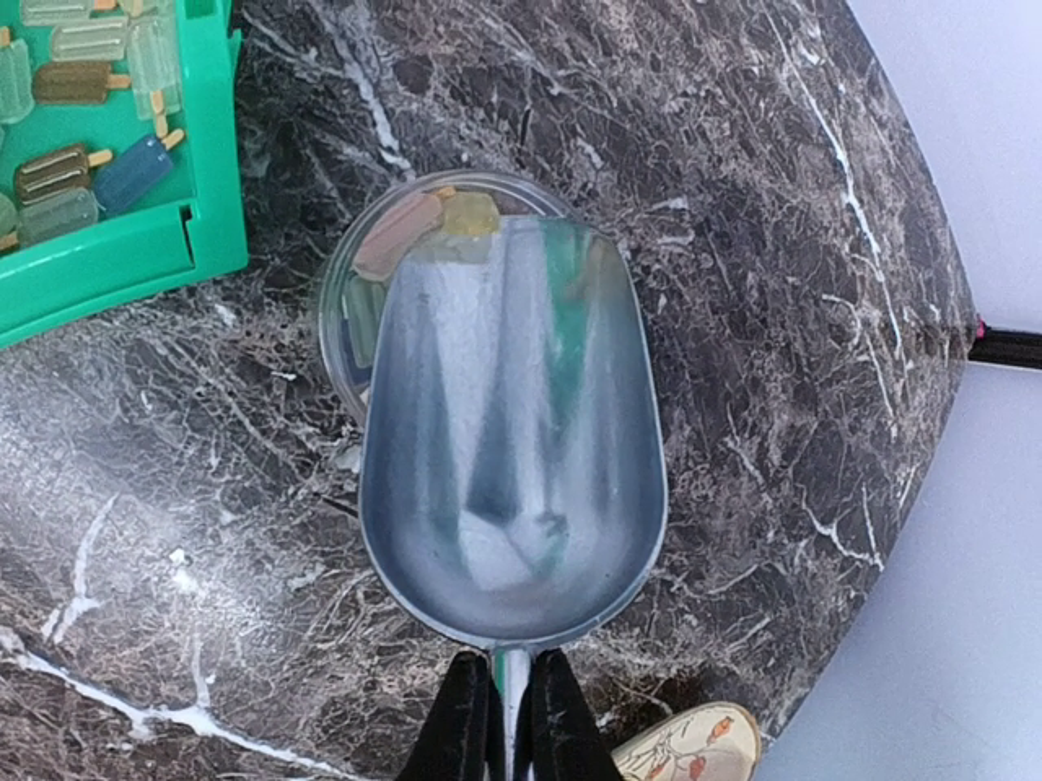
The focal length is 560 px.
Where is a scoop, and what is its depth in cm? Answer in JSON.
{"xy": [512, 500], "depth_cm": 9.9}
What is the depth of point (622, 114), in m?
0.225
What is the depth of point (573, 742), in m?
0.064
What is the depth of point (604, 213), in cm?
22.7
